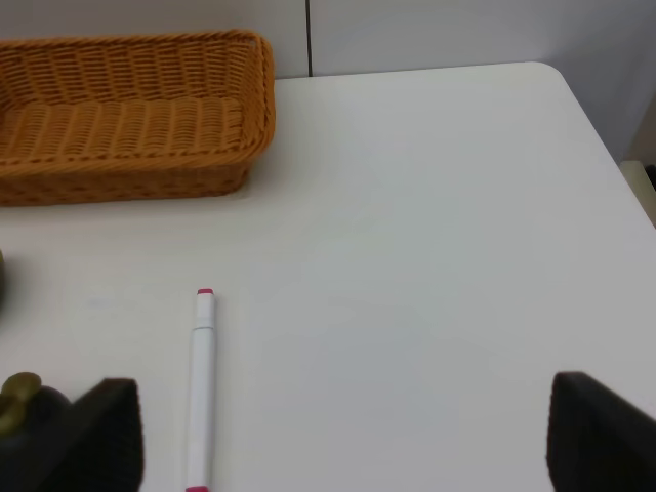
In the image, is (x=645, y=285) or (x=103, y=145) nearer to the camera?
(x=645, y=285)

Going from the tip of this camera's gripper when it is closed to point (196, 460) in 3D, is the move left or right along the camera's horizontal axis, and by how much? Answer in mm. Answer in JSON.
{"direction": "left", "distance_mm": 82}

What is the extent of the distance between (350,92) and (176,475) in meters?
0.432

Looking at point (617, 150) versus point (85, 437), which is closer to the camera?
point (85, 437)

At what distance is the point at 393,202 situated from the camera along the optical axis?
54.1 cm

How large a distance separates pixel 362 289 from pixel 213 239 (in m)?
0.136

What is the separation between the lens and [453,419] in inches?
15.64

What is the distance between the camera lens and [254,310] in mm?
465

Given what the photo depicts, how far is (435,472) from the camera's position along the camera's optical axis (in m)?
0.374

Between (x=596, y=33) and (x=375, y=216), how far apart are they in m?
0.350

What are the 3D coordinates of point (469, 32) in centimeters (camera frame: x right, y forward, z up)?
(15.3, 65.9, 22.9)

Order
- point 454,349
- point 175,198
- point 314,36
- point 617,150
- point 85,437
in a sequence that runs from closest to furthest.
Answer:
point 85,437 < point 454,349 < point 175,198 < point 314,36 < point 617,150

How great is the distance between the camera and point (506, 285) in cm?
47.2

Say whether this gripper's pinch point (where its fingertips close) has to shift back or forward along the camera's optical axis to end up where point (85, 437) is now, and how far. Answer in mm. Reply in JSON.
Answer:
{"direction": "back", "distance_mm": 25}

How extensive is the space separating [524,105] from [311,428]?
16.26 inches

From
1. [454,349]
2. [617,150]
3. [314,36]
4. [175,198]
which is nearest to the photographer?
[454,349]

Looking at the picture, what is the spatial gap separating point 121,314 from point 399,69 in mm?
407

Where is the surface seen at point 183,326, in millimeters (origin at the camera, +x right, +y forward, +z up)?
(-105, 457, -57)

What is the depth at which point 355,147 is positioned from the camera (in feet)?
1.963

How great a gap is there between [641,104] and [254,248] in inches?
20.61

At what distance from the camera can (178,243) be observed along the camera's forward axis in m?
0.516

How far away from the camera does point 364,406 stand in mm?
406

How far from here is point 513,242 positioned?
503 mm

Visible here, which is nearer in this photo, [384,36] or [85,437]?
[85,437]

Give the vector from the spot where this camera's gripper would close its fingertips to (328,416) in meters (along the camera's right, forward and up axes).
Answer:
(-0.003, 0.283, -0.079)

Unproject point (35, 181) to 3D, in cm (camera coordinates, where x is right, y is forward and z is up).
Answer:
(-23.7, 50.9, 5.4)

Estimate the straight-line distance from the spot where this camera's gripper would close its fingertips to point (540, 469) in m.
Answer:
0.300
